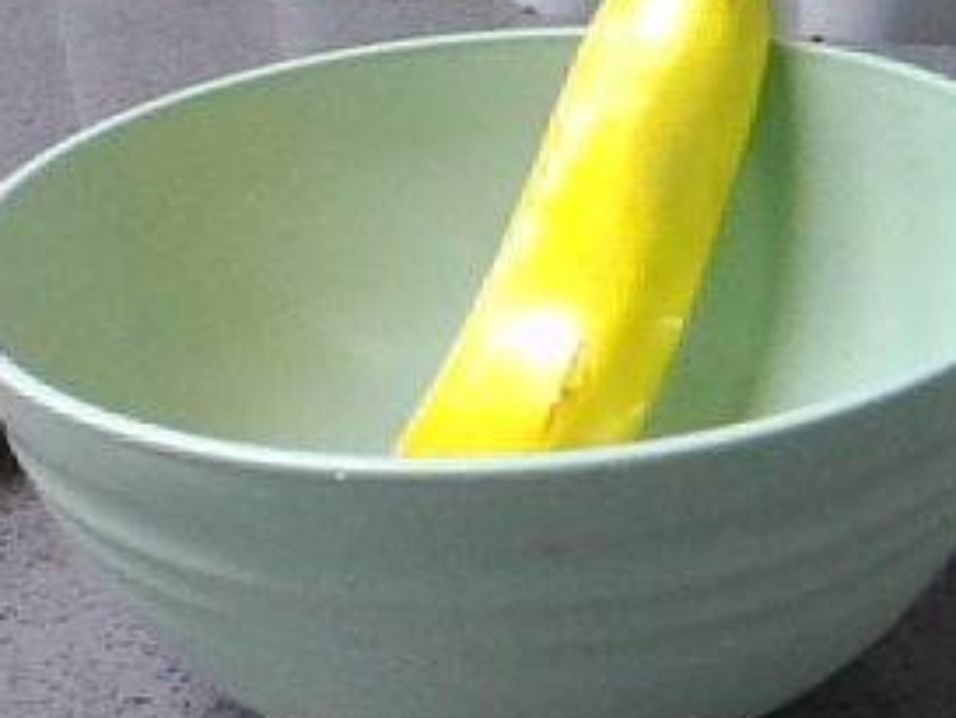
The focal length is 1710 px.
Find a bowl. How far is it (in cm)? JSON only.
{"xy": [208, 302], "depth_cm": 37.3}
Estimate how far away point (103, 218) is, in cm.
35.5
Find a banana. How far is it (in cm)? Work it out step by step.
Pixel: (558, 355)
Opposite edges: (536, 165), (711, 245)
Size in pixels = sqrt((711 - 536)**2 + (245 - 165)**2) = 192 px
True size ~ 4.0 cm
Distance from the camera = focal length * true size / size in pixels = 1710 * 4.0 / 192 = 35.6 cm
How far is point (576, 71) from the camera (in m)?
0.356
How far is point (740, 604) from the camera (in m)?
0.246
